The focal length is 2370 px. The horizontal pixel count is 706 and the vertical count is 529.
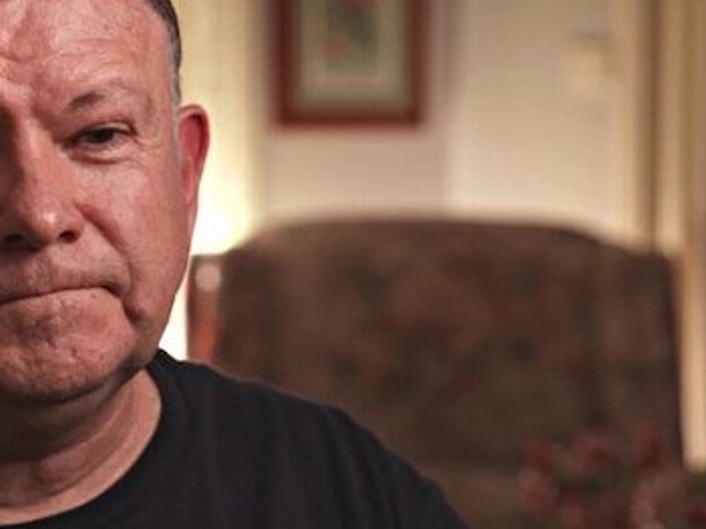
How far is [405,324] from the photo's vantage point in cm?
425

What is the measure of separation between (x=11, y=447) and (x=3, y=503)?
1.4 inches

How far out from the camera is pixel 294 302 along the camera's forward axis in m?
4.22

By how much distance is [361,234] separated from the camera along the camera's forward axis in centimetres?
434

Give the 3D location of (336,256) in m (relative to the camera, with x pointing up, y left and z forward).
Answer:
(0.01, 0.03, 4.28)

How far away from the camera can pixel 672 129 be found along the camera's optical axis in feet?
16.1

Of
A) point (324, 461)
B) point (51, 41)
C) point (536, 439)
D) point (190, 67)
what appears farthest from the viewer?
point (190, 67)

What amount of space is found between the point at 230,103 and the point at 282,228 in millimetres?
768

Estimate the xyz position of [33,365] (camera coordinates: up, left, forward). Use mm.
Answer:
(-47, 149, 1099)

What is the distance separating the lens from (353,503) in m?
1.26

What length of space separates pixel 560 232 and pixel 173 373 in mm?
3124

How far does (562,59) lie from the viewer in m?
5.18

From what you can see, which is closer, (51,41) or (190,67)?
(51,41)

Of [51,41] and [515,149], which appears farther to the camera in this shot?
[515,149]

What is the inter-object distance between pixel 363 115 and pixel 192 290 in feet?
3.47

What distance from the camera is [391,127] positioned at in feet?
17.6

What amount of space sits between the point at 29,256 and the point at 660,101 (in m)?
3.94

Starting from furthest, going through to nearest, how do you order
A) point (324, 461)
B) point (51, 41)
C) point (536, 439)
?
point (536, 439) > point (324, 461) > point (51, 41)

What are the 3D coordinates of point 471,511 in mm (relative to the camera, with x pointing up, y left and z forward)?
(-428, -205, 4098)

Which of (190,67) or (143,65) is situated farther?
(190,67)

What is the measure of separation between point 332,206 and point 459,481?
123 cm

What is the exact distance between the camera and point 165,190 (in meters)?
1.14

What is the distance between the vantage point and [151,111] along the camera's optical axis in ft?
3.72
